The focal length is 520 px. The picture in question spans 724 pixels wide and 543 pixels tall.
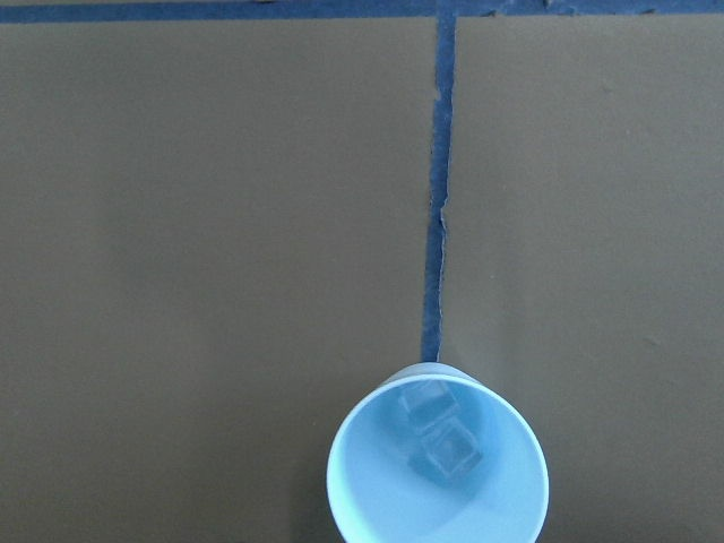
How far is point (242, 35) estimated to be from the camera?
0.276 meters

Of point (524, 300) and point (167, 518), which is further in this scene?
point (167, 518)

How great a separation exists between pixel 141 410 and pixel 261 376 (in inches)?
2.75

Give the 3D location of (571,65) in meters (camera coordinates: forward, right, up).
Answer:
(0.257, 0.102, 0.101)

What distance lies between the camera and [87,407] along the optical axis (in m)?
0.287

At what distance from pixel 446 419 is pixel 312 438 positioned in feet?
0.231

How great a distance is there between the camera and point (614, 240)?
0.255 meters

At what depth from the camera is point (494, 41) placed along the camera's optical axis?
26.1 cm

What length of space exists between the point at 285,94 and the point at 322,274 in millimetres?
96

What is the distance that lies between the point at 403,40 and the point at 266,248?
12.8 cm

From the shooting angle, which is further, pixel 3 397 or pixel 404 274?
pixel 3 397

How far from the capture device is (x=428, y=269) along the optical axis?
10.46 inches

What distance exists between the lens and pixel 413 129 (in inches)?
10.47

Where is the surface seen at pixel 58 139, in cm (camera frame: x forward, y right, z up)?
(28.8, -16.8, 7.2)

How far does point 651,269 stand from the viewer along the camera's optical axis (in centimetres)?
25.3

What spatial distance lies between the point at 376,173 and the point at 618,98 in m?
0.123

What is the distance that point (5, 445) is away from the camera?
0.959 feet

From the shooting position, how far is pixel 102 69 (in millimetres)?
285

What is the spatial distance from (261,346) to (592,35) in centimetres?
22.8

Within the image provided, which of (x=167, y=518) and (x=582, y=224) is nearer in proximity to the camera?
(x=582, y=224)

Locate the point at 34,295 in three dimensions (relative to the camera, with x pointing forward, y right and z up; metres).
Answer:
(0.290, -0.183, -0.014)
